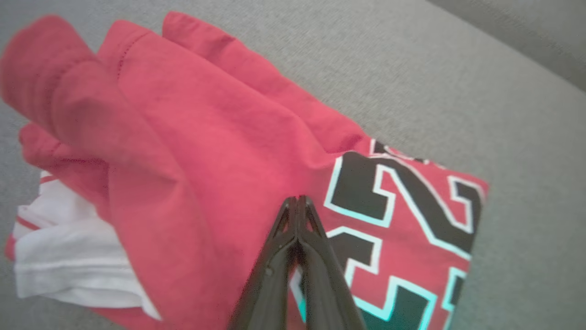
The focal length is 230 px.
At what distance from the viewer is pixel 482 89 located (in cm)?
18.8

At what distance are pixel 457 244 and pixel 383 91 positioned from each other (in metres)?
0.12

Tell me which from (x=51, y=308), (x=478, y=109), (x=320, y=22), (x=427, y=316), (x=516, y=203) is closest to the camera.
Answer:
(x=427, y=316)

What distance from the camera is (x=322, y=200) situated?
102 mm

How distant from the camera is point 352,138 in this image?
0.13 metres

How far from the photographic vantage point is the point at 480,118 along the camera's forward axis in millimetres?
172

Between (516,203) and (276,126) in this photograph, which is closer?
(276,126)

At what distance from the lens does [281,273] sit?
0.215 ft

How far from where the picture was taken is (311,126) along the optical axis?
12.9 centimetres

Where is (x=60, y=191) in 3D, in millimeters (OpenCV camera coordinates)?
(-113, 13, 106)

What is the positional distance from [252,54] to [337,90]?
0.223 feet

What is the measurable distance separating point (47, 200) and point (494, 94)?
310mm

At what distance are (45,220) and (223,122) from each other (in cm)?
9.5

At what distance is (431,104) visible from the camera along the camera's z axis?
172 millimetres

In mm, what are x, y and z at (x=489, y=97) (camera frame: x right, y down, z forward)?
(163, -55, 184)

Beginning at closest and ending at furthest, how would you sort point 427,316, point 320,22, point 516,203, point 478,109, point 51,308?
1. point 427,316
2. point 51,308
3. point 516,203
4. point 478,109
5. point 320,22

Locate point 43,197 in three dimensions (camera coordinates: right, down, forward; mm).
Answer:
(-122, 16, 106)

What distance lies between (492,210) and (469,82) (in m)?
0.11

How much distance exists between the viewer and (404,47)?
0.659 feet

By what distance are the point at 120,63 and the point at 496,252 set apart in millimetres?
235

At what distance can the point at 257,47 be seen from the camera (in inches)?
7.20

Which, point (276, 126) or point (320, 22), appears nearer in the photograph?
point (276, 126)

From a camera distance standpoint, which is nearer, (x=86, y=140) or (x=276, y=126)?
(x=86, y=140)
